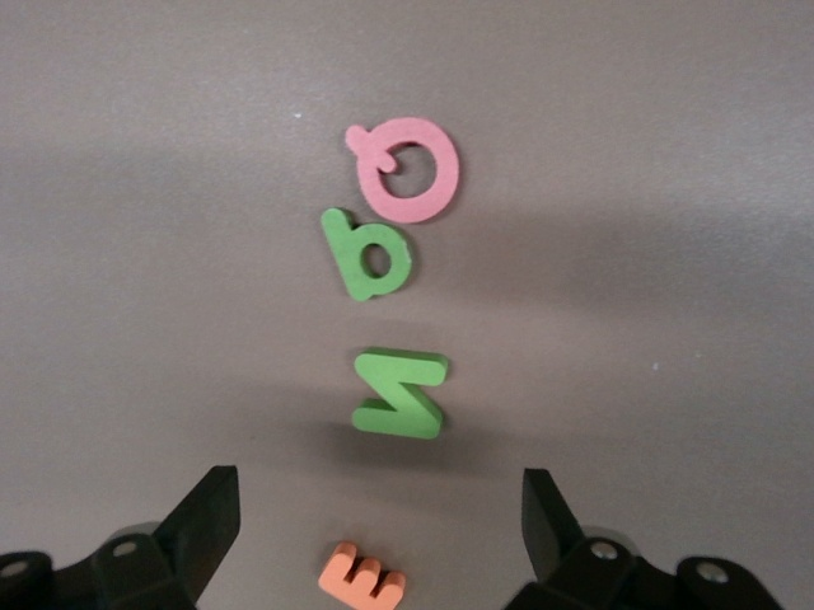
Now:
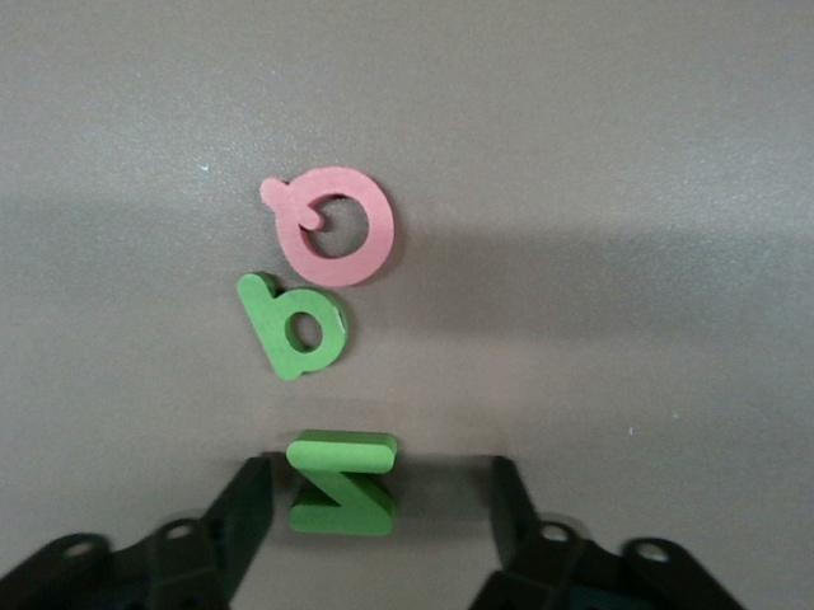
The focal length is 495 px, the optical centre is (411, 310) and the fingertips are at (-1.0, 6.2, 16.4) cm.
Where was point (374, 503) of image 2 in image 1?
[425, 411]
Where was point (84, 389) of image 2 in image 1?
[188, 301]
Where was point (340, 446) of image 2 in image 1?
[399, 361]
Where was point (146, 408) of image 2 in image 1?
[239, 320]
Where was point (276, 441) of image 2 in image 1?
[346, 354]
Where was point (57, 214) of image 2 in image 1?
[173, 151]
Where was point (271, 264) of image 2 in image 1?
[350, 201]
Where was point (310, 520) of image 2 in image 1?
[371, 421]
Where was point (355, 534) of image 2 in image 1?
[407, 438]
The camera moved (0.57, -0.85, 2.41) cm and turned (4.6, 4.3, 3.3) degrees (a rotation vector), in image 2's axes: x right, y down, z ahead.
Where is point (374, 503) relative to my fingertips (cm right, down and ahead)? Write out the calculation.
Same point in image 1: (425, 411)
Lens distortion: small
With the camera's turn undone = (425, 411) rotated by (-4.6, -4.3, -3.3) degrees = (395, 453)
Parallax in y = 453 - 503 = -50 px
Pixels from centre = 453 - 310 = 143 px
Depth = (focal length × move down - pixels from centre × move ahead) / parallax = (495 × (-0.85) - 143 × 2.41) / (-50) = (-420.75 - 344.63) / (-50) = -765.38 / (-50) = 15.3 cm
Right of the camera = (x - centre x) × depth / focal length = (374 - 411) × 15.3 / 495 = -1.1 cm
Down from the camera = (y - centre y) × depth / focal length = (503 - 310) × 15.3 / 495 = 6.0 cm
Offset = (right, down, depth) - fingertips = (-1.1, 6.0, 15.3) - (-1.0, 6.2, 16.4) = (-0.1, -0.2, -1.1) cm
Between the fingers? yes
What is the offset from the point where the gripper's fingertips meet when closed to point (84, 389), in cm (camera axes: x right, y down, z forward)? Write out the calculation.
Same point in image 1: (188, 301)
Lens distortion: small
With the camera's turn undone = (188, 301) rotated by (-4.6, -4.3, -3.3) degrees = (142, 356)
Parallax in x = 142 - 84 = 58 px
Pixels from centre = 142 - 411 = -269 px
Depth = (focal length × move right - pixels from centre × move ahead) / parallax = (495 × 0.57 - (-269) × 2.41) / 58 = (282.15 - (-648.29)) / 58 = 930.44 / 58 = 16.0 cm
Right of the camera = (x - centre x) × depth / focal length = (84 - 411) × 16.0 / 495 = -10.6 cm
Down from the camera = (y - centre y) × depth / focal length = (389 - 310) × 16.0 / 495 = 2.6 cm
Offset = (right, down, depth) - fingertips = (-10.6, 2.6, 16.0) - (-1.0, 6.2, 16.4) = (-9.6, -3.6, -0.4) cm
Between the fingers? no
